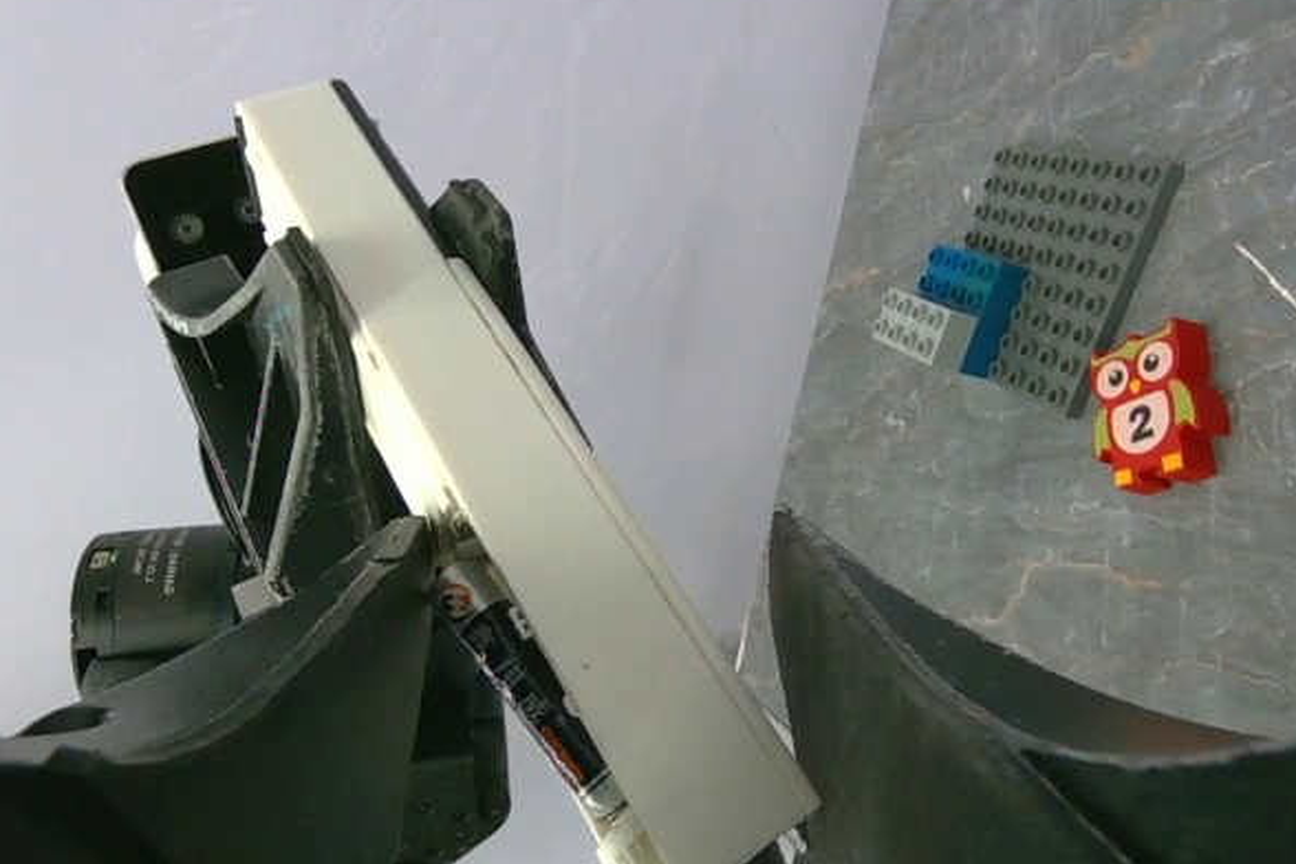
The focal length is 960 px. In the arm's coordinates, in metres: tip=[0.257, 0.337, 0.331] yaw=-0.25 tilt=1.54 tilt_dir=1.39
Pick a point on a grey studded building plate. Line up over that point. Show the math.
Grey studded building plate: pixel (1078, 250)
Going straight down, the gripper lands at: (601, 537)
Gap right in the picture ~ -0.105 m, ignoring height (the point only appears right of the landing spot because of the viewpoint)
Gap up in the picture ~ 0.280 m
Picture right, in the arm's axes = (cos(yaw), sin(yaw)) = (cos(-0.25), sin(-0.25)) = (0.969, -0.247)
Picture up, in the arm's axes = (-sin(yaw), cos(yaw)) = (0.247, 0.969)
Move = gap right * picture right + gap up * picture up = -0.105 * (0.969, -0.247) + 0.280 * (0.247, 0.969) = (-0.033, 0.297) m
Goal = tip + move = (0.257, 0.337) + (-0.033, 0.297) = (0.224, 0.634) m
Length of the move = sqrt((-0.033)**2 + 0.297**2) = 0.299 m
Lined up before the move (within 0.02 m)? 0.299 >= 0.02, so no
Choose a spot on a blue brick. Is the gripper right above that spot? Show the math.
Blue brick: pixel (986, 298)
Going straight down, the gripper lands at: (601, 537)
Gap right in the picture ~ -0.153 m, ignoring height (the point only appears right of the landing spot because of the viewpoint)
Gap up in the picture ~ 0.281 m
Picture right, in the arm's axes = (cos(yaw), sin(yaw)) = (cos(-0.25), sin(-0.25)) = (0.969, -0.247)
Picture up, in the arm's axes = (-sin(yaw), cos(yaw)) = (0.247, 0.969)
Move = gap right * picture right + gap up * picture up = -0.153 * (0.969, -0.247) + 0.281 * (0.247, 0.969) = (-0.079, 0.310) m
Goal = tip + move = (0.257, 0.337) + (-0.079, 0.310) = (0.178, 0.647) m
Length of the move = sqrt((-0.079)**2 + 0.310**2) = 0.320 m
Lined up (within 0.02 m)? 0.320 >= 0.02, so no
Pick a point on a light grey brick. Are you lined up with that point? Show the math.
Light grey brick: pixel (915, 325)
Going straight down, the gripper lands at: (601, 537)
Gap right in the picture ~ -0.187 m, ignoring height (the point only appears right of the landing spot because of the viewpoint)
Gap up in the picture ~ 0.284 m
Picture right, in the arm's axes = (cos(yaw), sin(yaw)) = (cos(-0.25), sin(-0.25)) = (0.969, -0.247)
Picture up, in the arm's axes = (-sin(yaw), cos(yaw)) = (0.247, 0.969)
Move = gap right * picture right + gap up * picture up = -0.187 * (0.969, -0.247) + 0.284 * (0.247, 0.969) = (-0.111, 0.321) m
Goal = tip + move = (0.257, 0.337) + (-0.111, 0.321) = (0.146, 0.658) m
Length of the move = sqrt((-0.111)**2 + 0.321**2) = 0.340 m
Lined up (within 0.02 m)? 0.340 >= 0.02, so no
